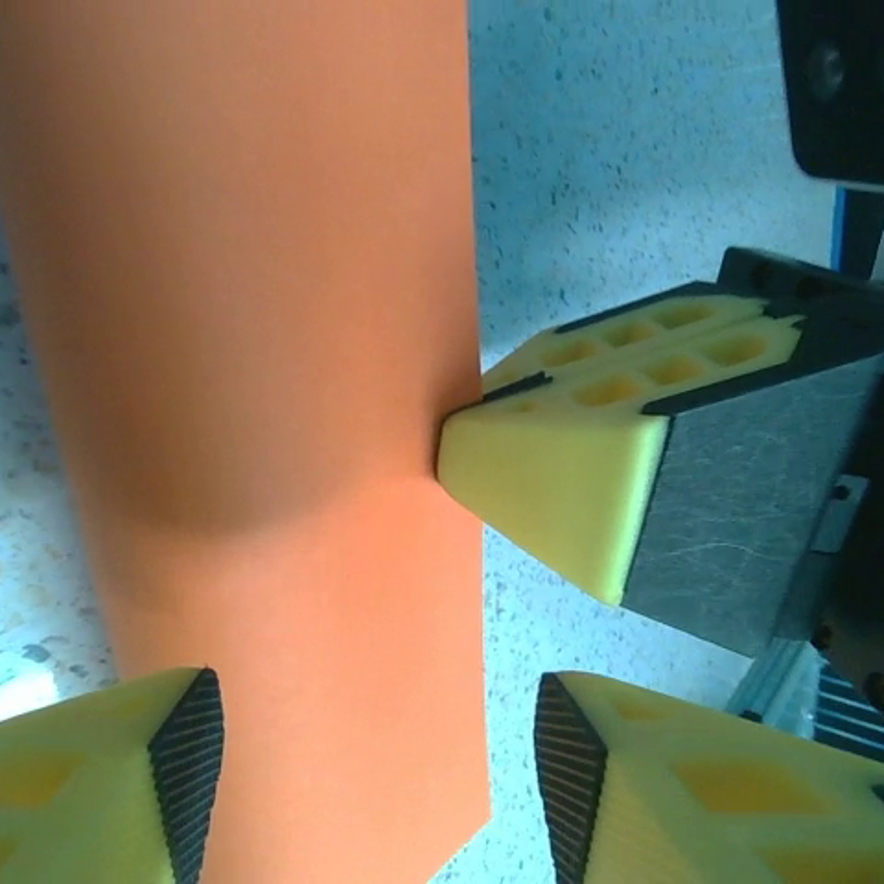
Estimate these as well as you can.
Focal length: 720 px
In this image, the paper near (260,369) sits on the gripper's left.
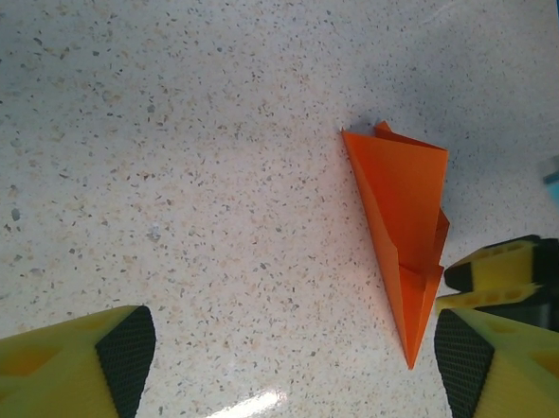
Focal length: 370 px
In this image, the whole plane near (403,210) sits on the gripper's right.
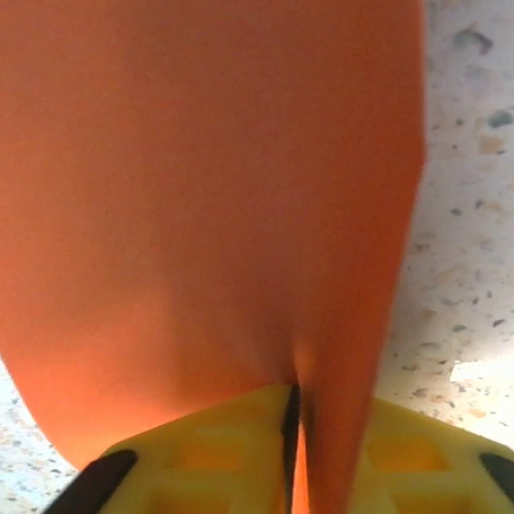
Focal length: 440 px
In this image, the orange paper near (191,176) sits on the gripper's left.
